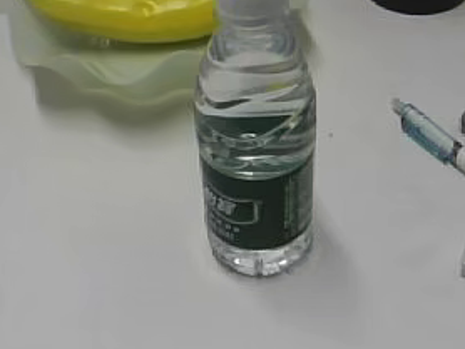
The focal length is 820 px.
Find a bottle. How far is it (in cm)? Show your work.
Position in the image: (258, 132)
Endpoints: (194, 116), (315, 116)
Size in the image = 315 - 194 = 121 px
Physical size ≈ 5.4 cm
Distance = focal length · physical size / size in the image = 820 · 5.4 / 121 = 36.6 cm
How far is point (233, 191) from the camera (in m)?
0.385
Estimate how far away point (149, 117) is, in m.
0.541
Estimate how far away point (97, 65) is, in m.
0.588
